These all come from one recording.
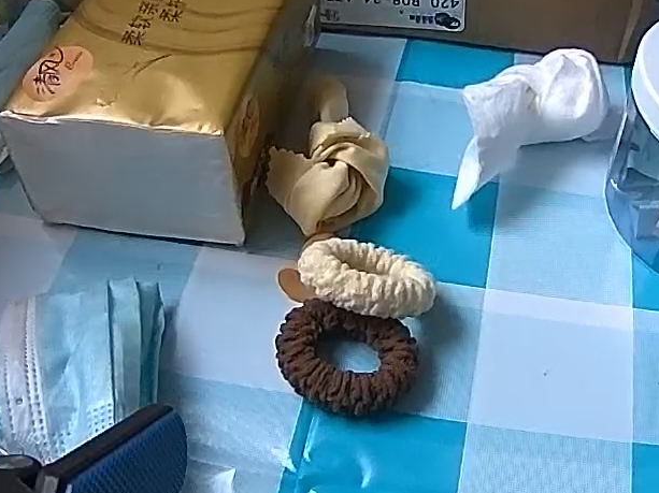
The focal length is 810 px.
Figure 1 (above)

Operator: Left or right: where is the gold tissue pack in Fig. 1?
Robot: Left
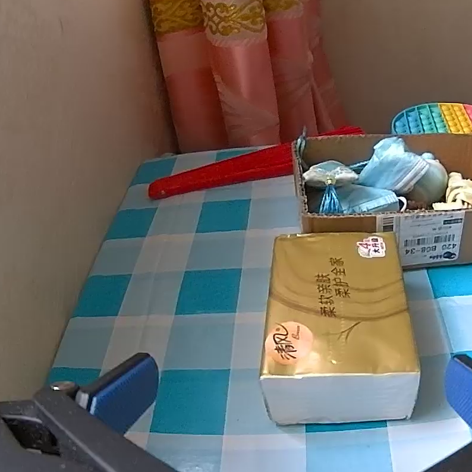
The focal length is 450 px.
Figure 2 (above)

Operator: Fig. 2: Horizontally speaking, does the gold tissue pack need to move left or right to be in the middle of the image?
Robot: Left
